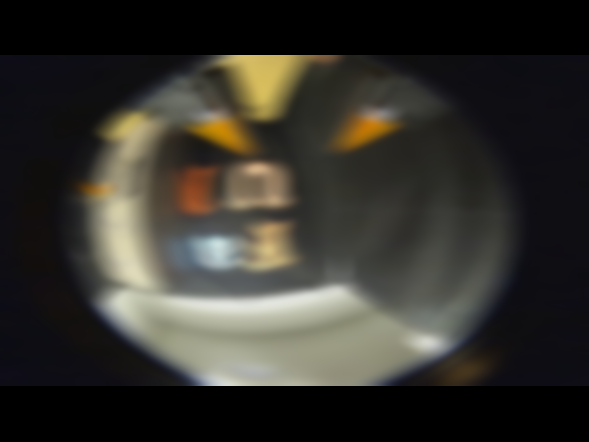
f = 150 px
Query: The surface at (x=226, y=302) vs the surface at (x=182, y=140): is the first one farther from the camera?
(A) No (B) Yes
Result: B
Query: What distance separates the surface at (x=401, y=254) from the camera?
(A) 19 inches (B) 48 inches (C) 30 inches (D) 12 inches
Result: A
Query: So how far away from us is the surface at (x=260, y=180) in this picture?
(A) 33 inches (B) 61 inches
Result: A
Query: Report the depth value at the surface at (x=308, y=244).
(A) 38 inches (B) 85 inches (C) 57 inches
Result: A
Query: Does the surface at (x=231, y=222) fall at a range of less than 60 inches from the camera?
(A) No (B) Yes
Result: B
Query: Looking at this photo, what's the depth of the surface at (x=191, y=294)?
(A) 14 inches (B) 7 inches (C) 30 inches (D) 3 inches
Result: C
